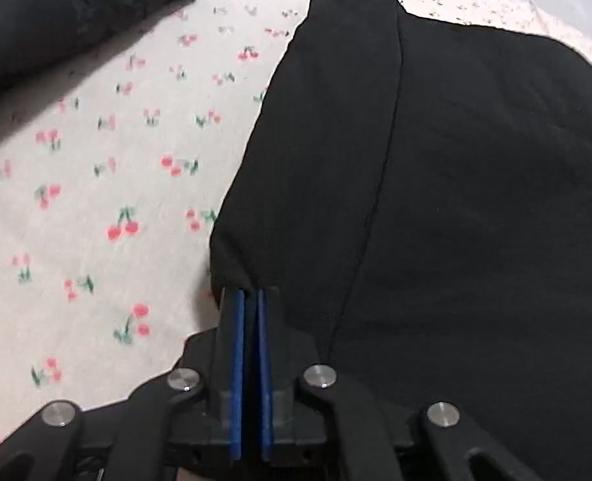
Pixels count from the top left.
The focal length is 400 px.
farther from lens, the spot at pixel column 528, row 111 or the spot at pixel column 316, row 233:
spot at pixel column 528, row 111
the black garment at column 491, row 207 depth (from camera) (m):
0.194
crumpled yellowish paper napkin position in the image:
Not in the image.
sensor-to-spot at pixel column 306, row 478 distance (m):
0.107
